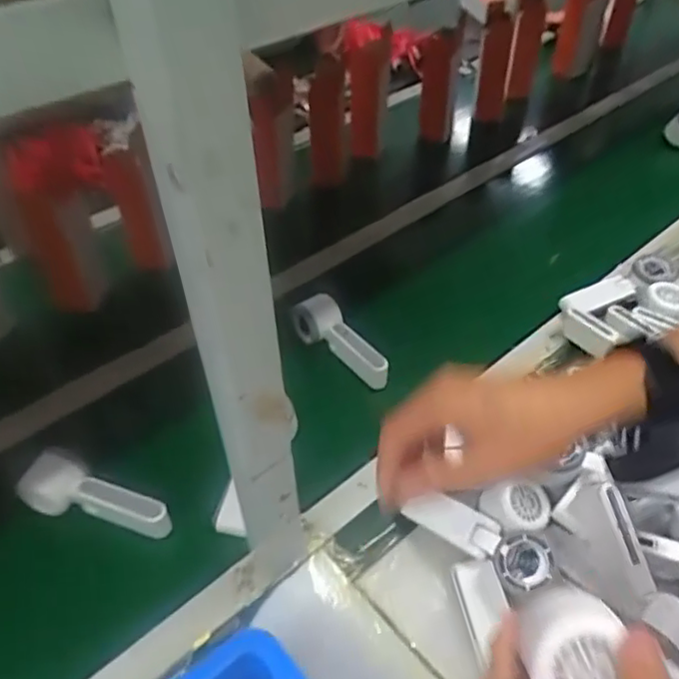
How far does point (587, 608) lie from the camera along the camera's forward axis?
330 millimetres

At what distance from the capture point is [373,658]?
0.57 m

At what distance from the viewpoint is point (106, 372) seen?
80.6cm

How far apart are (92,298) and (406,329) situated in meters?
0.52

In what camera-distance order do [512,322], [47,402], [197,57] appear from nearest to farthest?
[197,57]
[47,402]
[512,322]

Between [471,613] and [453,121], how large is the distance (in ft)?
3.42

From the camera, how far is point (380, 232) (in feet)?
3.44

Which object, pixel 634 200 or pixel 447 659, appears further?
pixel 634 200

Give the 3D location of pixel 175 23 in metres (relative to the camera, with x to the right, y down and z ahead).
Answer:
(-0.085, -0.164, 0.323)

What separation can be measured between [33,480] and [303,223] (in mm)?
657

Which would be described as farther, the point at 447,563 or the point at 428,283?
the point at 428,283

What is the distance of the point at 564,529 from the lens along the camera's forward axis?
24.11 inches

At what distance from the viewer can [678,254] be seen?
1.00 meters

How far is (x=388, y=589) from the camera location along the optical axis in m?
0.61

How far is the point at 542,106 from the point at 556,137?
0.20 m

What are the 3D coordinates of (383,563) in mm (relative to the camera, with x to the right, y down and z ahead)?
(44, 223, 622)

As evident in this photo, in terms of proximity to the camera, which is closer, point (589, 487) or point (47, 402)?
point (589, 487)

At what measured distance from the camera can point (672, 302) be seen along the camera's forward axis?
0.83 meters

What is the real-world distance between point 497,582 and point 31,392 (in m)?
0.71

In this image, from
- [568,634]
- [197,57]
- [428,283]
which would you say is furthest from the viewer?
[428,283]

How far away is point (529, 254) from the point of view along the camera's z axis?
1150mm

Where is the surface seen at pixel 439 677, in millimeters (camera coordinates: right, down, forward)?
(88, 296, 547)

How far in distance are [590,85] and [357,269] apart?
3.488 ft
